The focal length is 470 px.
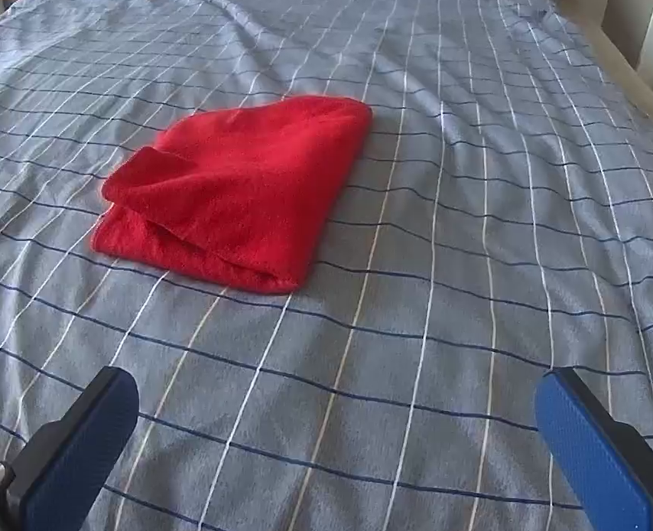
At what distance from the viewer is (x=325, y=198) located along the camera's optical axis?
0.375 metres

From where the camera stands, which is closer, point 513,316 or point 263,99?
point 513,316

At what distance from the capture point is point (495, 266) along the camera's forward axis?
0.370 meters

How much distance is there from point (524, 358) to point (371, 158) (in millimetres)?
245

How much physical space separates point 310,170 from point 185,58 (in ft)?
1.313

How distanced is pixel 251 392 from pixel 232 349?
0.034m

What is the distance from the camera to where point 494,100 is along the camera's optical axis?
1.821 feet

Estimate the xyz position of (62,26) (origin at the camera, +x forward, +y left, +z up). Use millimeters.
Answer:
(782, 559, 490)

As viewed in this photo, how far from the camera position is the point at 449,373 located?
29.5cm

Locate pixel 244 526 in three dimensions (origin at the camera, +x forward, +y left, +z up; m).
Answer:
(0.229, 0.045, -0.144)

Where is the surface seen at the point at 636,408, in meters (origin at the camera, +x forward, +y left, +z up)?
(0.270, -0.217, -0.105)

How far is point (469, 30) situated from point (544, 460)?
76.8cm

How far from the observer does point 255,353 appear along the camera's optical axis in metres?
0.297

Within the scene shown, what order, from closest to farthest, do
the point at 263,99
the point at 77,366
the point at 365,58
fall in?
1. the point at 77,366
2. the point at 263,99
3. the point at 365,58

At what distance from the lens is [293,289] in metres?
0.334

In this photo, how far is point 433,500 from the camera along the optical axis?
0.783 ft

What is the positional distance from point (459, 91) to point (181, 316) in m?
0.452

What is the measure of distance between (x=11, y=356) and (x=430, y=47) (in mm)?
692

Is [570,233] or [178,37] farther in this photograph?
[178,37]

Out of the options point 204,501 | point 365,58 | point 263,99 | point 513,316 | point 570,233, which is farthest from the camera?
point 365,58

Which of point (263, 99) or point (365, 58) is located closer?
point (263, 99)

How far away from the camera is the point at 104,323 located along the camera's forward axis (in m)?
0.310

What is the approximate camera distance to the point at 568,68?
0.655 metres
